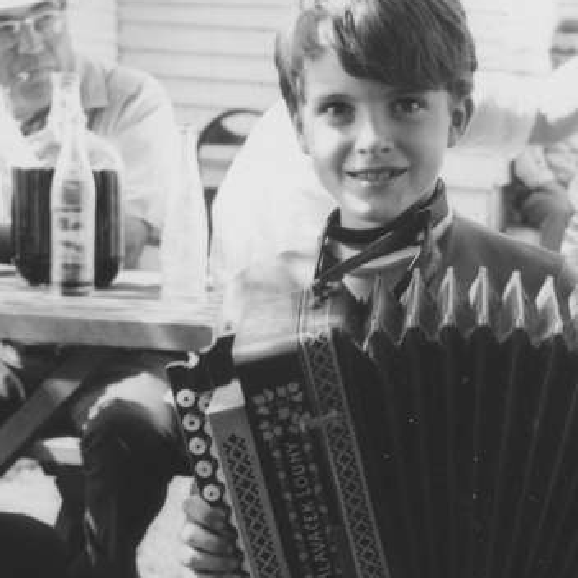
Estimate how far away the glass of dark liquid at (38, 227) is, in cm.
333.6
